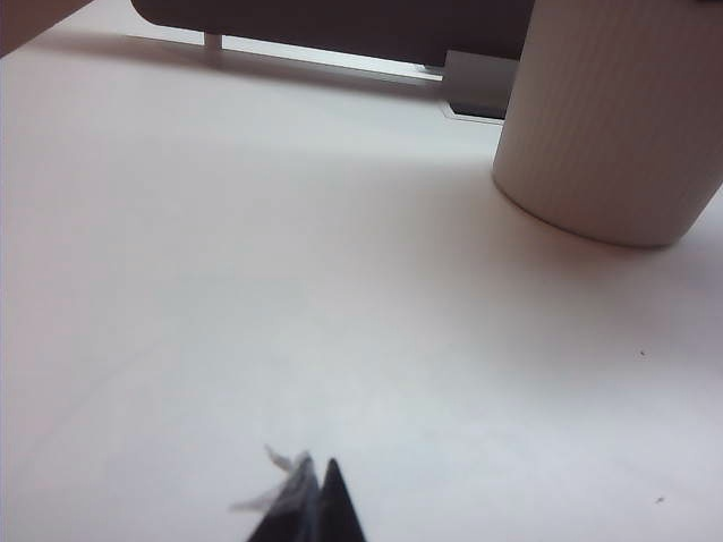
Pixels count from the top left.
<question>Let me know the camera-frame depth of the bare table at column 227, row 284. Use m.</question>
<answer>0.326 m</answer>
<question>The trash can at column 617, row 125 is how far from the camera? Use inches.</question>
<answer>15.1 in</answer>
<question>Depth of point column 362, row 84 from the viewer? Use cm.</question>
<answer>69.2 cm</answer>
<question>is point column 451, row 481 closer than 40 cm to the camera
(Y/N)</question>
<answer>Y</answer>
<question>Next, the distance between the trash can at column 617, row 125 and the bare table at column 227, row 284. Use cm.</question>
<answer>30.5 cm</answer>
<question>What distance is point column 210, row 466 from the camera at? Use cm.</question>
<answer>22.7 cm</answer>
